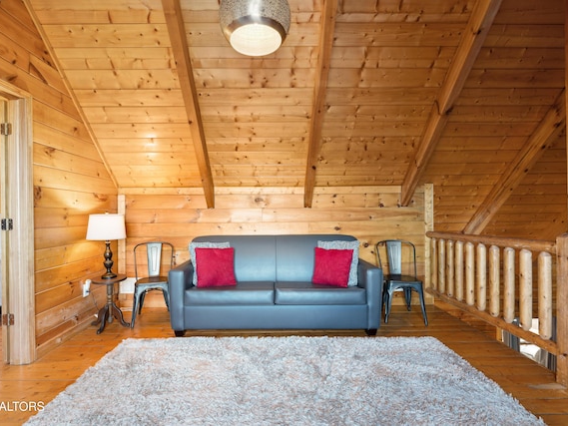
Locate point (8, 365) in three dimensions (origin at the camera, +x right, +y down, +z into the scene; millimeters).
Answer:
(-2009, 1113, 2339)

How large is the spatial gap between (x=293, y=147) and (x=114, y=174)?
6.87 feet

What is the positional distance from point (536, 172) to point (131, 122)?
172 inches

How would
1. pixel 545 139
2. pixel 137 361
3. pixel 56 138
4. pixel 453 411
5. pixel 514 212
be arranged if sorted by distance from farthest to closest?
pixel 514 212 → pixel 545 139 → pixel 56 138 → pixel 137 361 → pixel 453 411

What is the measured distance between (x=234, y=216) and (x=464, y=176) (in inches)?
106

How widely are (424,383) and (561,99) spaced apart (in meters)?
2.87

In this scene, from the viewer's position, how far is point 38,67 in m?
2.53

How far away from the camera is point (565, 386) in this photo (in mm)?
2093

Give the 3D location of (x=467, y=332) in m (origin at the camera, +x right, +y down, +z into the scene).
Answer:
(1.67, 1.09, 3.06)

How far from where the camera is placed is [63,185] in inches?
111

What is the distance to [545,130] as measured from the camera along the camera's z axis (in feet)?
10.9

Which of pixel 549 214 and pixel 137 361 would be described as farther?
pixel 549 214

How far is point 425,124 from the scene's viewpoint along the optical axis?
10.7 ft

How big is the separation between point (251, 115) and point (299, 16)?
0.96 metres

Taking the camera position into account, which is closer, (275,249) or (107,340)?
(107,340)

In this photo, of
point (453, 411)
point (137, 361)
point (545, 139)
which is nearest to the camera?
point (453, 411)

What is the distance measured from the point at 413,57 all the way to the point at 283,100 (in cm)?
114

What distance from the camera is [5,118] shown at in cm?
233

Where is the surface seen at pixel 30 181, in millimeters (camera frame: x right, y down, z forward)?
(-1886, -237, 2392)

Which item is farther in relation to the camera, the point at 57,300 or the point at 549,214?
the point at 549,214

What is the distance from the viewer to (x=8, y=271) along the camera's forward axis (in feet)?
7.65

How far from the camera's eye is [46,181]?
260 centimetres

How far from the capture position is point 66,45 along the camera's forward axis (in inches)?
102
